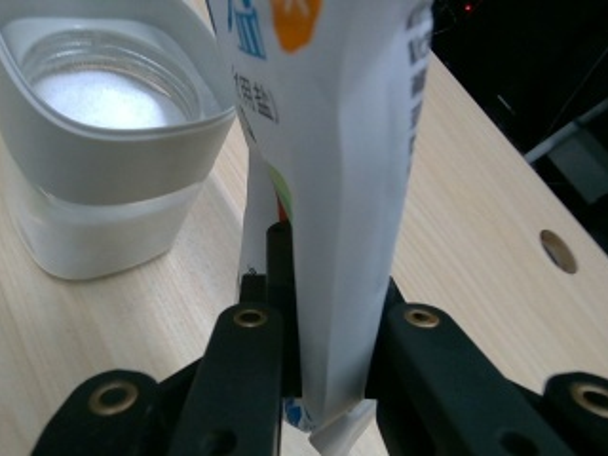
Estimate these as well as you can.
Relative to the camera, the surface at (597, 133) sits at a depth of 1446 mm.
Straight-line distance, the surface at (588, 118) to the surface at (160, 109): 1678 mm.
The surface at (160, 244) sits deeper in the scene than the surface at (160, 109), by 32 mm.
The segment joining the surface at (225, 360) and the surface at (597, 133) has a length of 1737 mm.
